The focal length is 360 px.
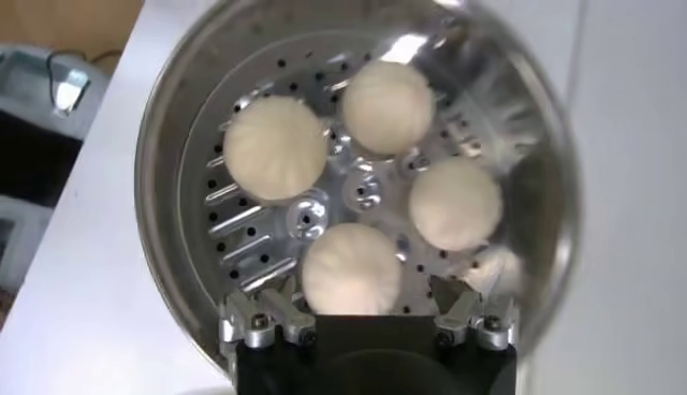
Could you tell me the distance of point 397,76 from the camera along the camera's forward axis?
0.266m

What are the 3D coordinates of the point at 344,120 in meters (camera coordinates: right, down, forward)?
(-0.003, -0.069, 0.302)

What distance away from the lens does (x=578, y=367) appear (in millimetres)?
423

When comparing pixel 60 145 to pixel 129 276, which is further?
pixel 60 145

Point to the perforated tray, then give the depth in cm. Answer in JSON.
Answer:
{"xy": [360, 193], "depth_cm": 29.5}

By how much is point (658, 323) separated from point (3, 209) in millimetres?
1246

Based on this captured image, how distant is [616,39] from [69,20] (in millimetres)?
1507

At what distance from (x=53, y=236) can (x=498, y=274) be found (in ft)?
1.443

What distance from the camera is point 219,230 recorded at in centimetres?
26.8

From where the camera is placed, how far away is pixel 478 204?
269 millimetres

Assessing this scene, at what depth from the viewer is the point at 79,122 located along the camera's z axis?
891 mm

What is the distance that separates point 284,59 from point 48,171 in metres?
0.778

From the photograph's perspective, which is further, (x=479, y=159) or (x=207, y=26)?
(x=479, y=159)

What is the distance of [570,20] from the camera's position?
0.571 metres

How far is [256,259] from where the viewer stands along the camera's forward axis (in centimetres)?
27.1

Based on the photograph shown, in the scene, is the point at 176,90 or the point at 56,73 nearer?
the point at 176,90

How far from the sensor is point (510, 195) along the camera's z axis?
0.950ft

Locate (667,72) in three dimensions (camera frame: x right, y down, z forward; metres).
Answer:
(0.376, -0.152, 0.416)
